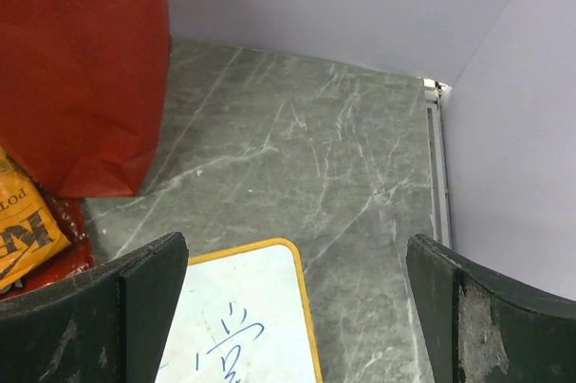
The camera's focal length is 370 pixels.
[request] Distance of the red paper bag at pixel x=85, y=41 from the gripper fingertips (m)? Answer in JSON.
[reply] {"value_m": 0.302}
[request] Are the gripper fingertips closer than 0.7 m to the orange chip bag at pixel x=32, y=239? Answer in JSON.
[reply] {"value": true}
